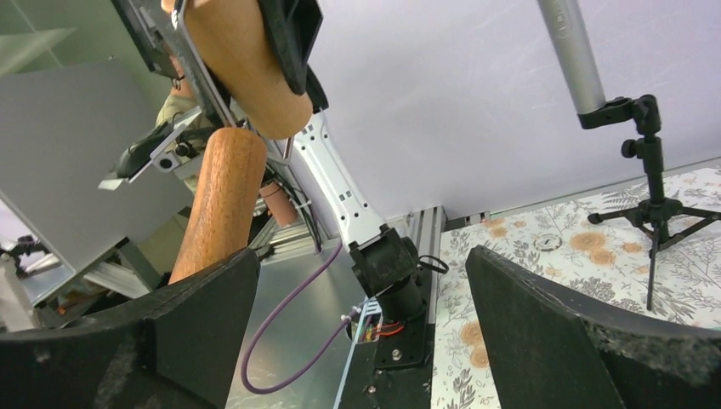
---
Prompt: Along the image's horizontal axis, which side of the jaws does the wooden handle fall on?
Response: Left.

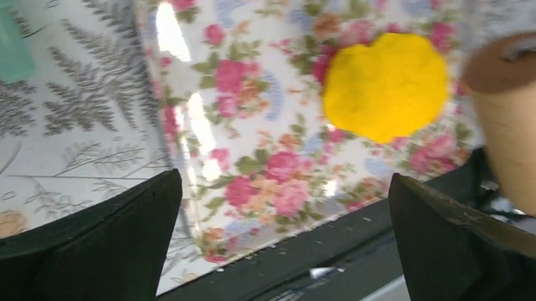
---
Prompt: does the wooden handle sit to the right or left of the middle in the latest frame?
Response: Right.

